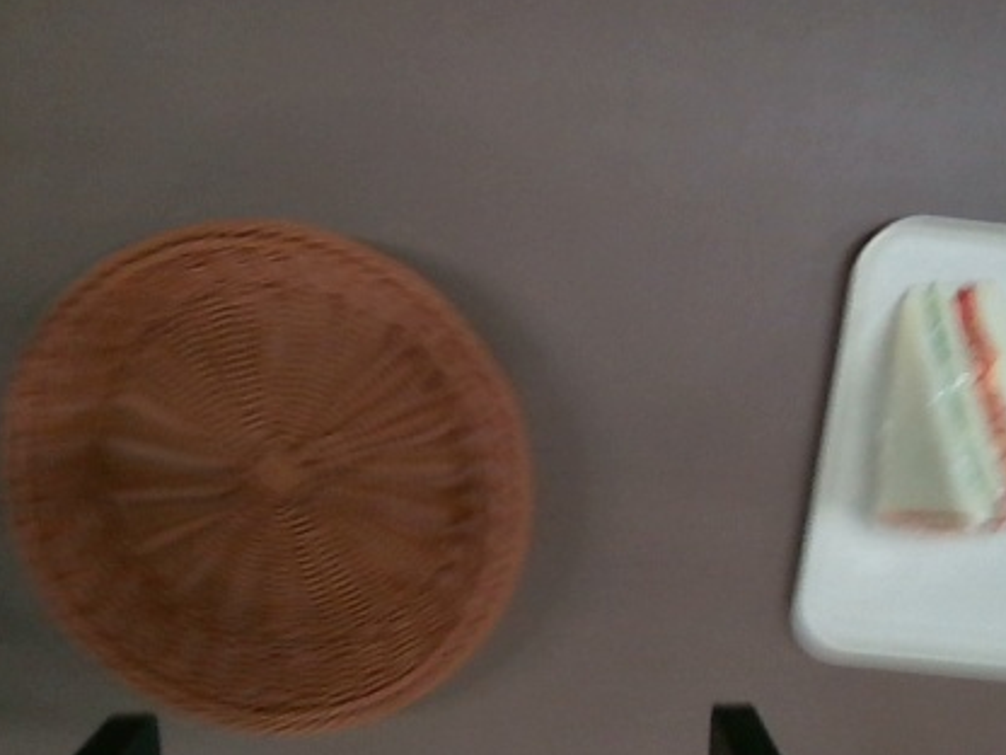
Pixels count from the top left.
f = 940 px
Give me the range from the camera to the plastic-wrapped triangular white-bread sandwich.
Around 498 millimeters
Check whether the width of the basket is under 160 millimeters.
No
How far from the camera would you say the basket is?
Around 554 millimeters
